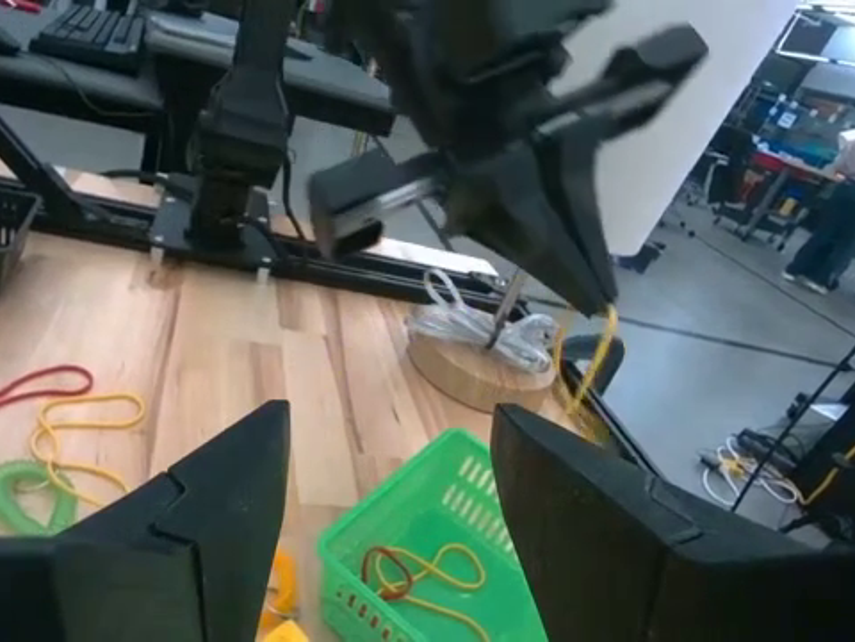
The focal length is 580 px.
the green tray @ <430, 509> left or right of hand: right
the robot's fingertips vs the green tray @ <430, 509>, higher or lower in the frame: higher
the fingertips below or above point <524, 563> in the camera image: above
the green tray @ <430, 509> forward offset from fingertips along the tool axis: 22.3 centimetres
